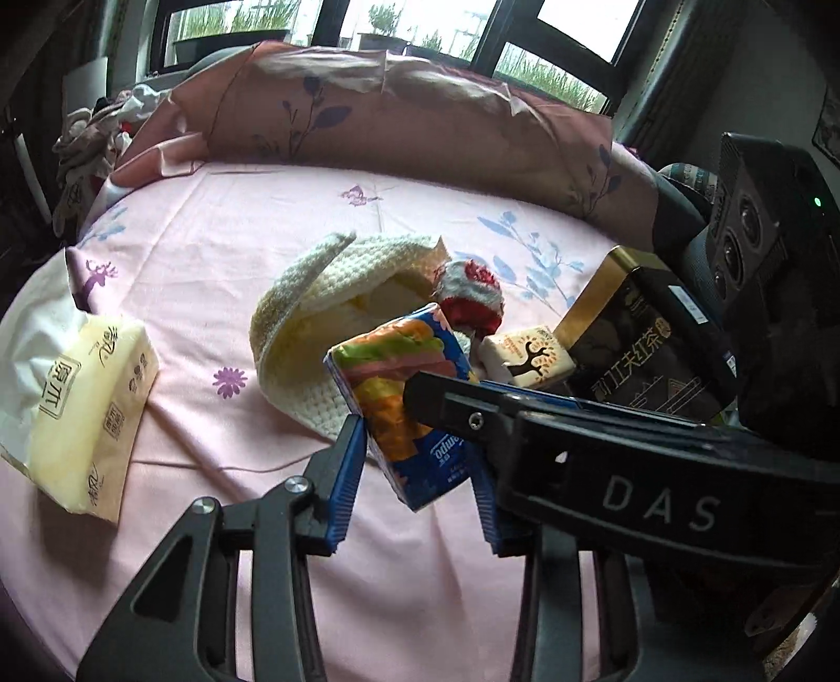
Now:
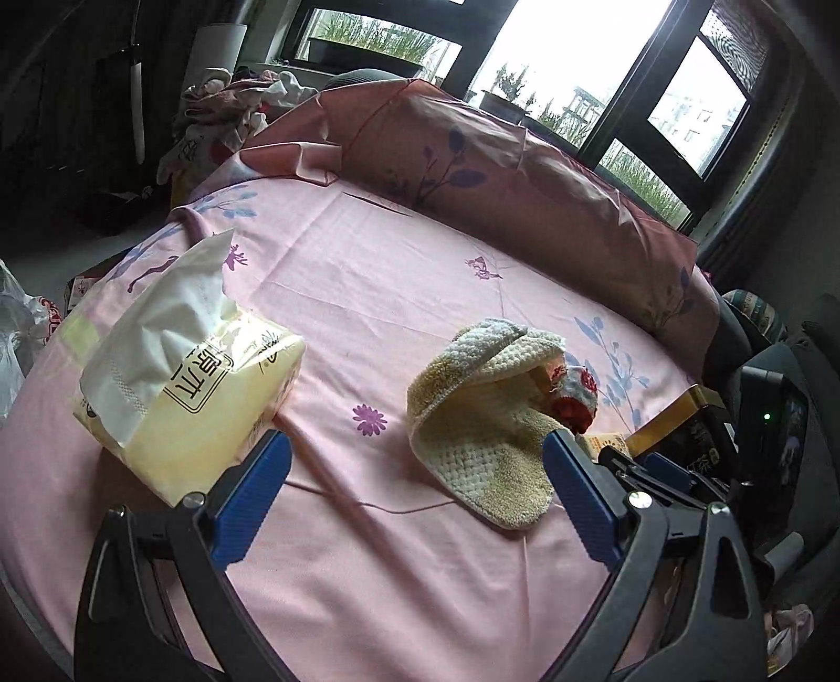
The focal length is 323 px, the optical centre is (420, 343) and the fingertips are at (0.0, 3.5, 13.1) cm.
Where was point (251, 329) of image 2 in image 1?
[96, 331]
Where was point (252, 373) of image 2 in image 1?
[95, 369]
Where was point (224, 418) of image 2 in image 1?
[79, 415]
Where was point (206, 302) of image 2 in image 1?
[60, 323]
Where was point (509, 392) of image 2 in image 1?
[377, 310]
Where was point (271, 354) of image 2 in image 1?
[110, 347]
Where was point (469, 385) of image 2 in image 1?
[309, 315]
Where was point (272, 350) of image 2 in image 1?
[111, 343]
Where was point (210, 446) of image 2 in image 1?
[73, 443]
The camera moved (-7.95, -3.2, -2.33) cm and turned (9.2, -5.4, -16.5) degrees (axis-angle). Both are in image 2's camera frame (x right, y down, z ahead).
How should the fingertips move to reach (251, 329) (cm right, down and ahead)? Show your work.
Same point in image 1: (96, 331)
Lens distortion: too large to triangulate
Depth ≈ 16.1 cm
Right of the camera ≈ -9.4 cm
Down from the camera ≈ -0.8 cm
Offset = (right, down, depth) − fingertips = (-9.4, -0.8, 16.1) − (0.0, 3.5, 13.1) = (-9.4, -4.3, 3.0) cm
Between the fingers? no
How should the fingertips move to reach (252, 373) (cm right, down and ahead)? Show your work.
Same point in image 1: (95, 369)
Lens distortion: too large to triangulate
Depth ≈ 14.4 cm
Right of the camera ≈ -8.3 cm
Down from the camera ≈ 1.5 cm
Offset = (right, down, depth) − fingertips = (-8.3, 1.5, 14.4) − (0.0, 3.5, 13.1) = (-8.3, -2.0, 1.3) cm
Between the fingers? no
